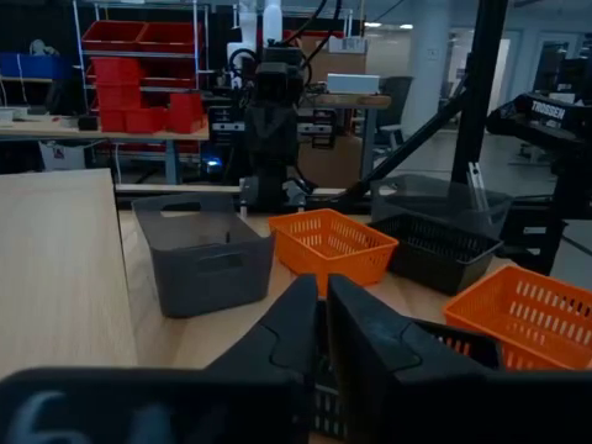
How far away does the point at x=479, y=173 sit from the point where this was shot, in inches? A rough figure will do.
Approximately 30 in
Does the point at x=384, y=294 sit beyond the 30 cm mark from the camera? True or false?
True
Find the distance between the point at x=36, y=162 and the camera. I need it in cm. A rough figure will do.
Approximately 358 cm
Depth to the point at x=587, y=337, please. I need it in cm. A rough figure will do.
Approximately 40 cm
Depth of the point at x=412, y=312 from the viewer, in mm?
Approximately 458 mm
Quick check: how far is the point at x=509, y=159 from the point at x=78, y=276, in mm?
Approximately 5576 mm
